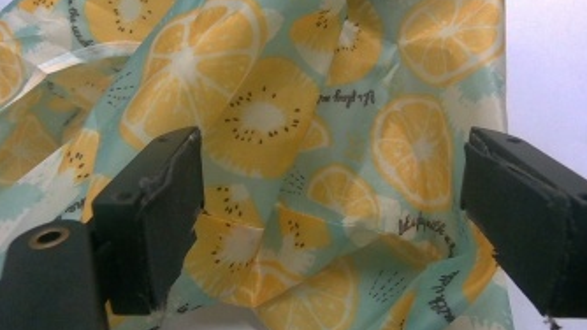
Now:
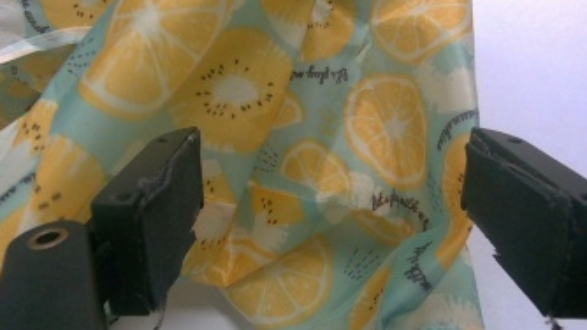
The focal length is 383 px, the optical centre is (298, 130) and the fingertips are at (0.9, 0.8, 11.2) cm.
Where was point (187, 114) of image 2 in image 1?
[215, 140]
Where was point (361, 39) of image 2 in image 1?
[388, 60]
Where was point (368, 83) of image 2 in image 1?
[395, 104]
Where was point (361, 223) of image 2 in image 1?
[387, 247]
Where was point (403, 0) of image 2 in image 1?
[432, 21]
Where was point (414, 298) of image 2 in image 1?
[436, 328]
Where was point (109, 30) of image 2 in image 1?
[147, 67]
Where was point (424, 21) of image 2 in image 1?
[452, 45]
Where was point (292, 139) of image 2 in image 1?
[319, 163]
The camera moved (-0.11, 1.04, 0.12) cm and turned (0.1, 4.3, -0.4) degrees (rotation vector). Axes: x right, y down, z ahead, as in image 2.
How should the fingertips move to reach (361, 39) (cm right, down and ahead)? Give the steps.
Match in image 1: (388, 60)
Lens distortion: small
Without the rotation = (388, 60) rotated by (-0.1, -4.3, 0.4) degrees = (359, 62)
Disparity in y = 62 - 39 = 23 px
Pixels from centre = 62 - 130 = -68 px
Depth = (focal length × move down - pixels from centre × move ahead) / disparity = (383 × 1.04 - (-68) × 0.12) / 23 = (398.32 - (-8.16)) / 23 = 406.48 / 23 = 17.7 cm
Right of the camera = (x - centre x) × depth / focal length = (361 - 298) × 17.7 / 383 = 2.9 cm
Down from the camera = (y - centre y) × depth / focal length = (39 - 130) × 17.7 / 383 = -4.2 cm
From the fingertips = (right, down, depth) - fingertips = (2.9, -4.2, 17.7) - (0.9, 0.8, 11.2) = (2.0, -5.0, 6.5) cm
Between the fingers? no
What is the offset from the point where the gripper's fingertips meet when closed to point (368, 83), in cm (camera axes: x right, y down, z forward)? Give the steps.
Match in image 1: (395, 104)
Lens distortion: small
Without the rotation = (395, 104) rotated by (-0.1, -4.3, 0.4) degrees = (365, 106)
Disparity in y = 106 - 83 = 23 px
Pixels from centre = 106 - 130 = -24 px
Depth = (focal length × move down - pixels from centre × move ahead) / disparity = (383 × 1.04 - (-24) × 0.12) / 23 = (398.32 - (-2.88)) / 23 = 401.2 / 23 = 17.4 cm
Right of the camera = (x - centre x) × depth / focal length = (368 - 298) × 17.4 / 383 = 3.2 cm
Down from the camera = (y - centre y) × depth / focal length = (83 - 130) × 17.4 / 383 = -2.1 cm
From the fingertips = (right, down, depth) - fingertips = (3.2, -2.1, 17.4) - (0.9, 0.8, 11.2) = (2.3, -2.9, 6.2) cm
Between the fingers? no
